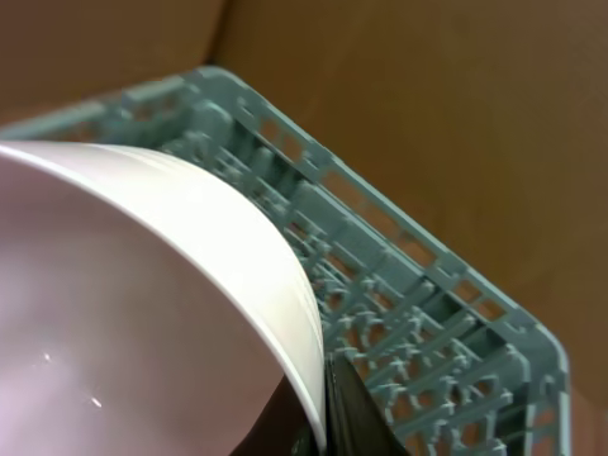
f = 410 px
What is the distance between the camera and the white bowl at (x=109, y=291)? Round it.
14 centimetres
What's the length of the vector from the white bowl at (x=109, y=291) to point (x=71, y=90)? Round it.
43 centimetres
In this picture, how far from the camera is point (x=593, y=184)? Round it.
44 centimetres
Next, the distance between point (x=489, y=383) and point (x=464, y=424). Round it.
6 centimetres
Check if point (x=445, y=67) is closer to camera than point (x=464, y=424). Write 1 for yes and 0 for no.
0
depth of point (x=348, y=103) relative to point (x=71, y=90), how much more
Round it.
10 centimetres
